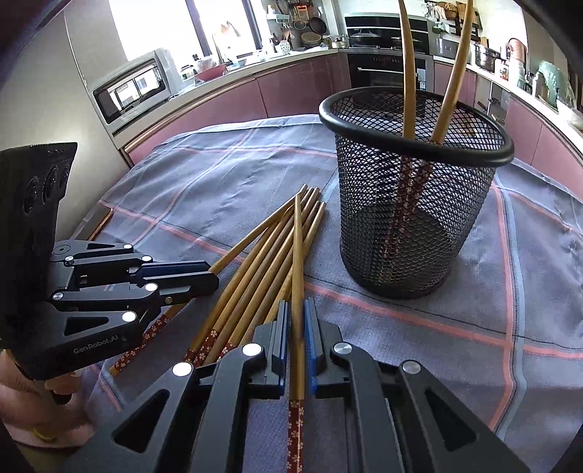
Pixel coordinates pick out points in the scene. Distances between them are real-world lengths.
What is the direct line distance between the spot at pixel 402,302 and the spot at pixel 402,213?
65 millimetres.
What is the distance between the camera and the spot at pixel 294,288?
131 millimetres.
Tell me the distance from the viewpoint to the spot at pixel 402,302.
119 millimetres.
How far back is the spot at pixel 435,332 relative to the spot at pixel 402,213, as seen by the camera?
24 millimetres.
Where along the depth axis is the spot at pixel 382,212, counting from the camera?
85 millimetres.
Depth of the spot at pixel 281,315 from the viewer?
104 millimetres.
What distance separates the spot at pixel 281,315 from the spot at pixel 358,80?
2404 millimetres.
